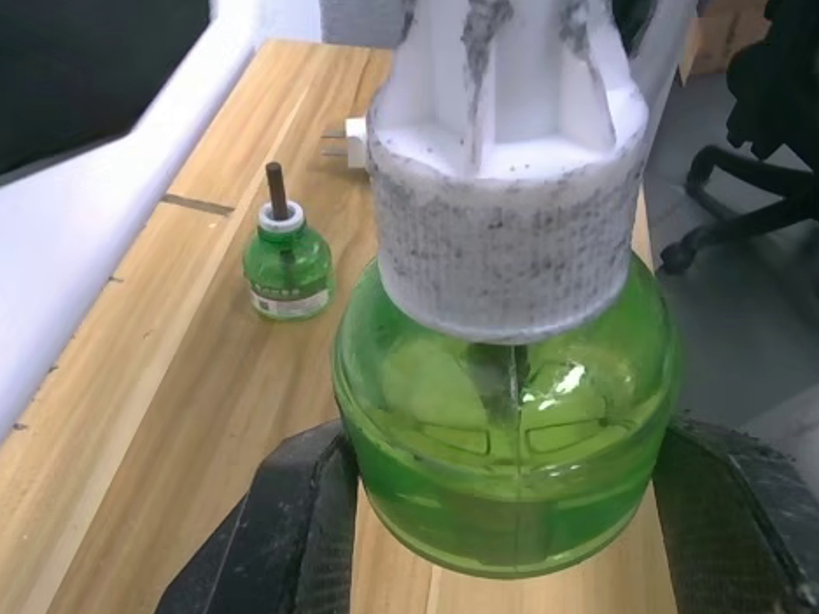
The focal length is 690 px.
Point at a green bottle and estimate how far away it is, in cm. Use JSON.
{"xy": [289, 263], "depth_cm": 33.3}
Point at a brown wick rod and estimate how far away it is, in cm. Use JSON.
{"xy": [280, 210], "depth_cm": 32.2}
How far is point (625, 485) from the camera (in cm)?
8.1
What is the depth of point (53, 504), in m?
0.27
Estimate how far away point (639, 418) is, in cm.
7.7
